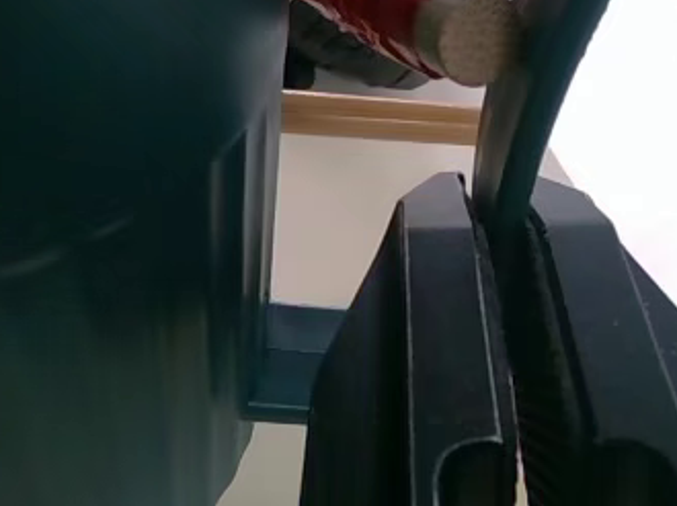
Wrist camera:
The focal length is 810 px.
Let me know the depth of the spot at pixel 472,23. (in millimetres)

68 mm

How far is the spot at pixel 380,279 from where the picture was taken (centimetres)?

7.5 cm

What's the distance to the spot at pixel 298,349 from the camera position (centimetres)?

10.5 cm

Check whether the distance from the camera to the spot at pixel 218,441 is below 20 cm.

yes

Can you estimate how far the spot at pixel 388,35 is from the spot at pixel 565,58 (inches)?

0.7 in

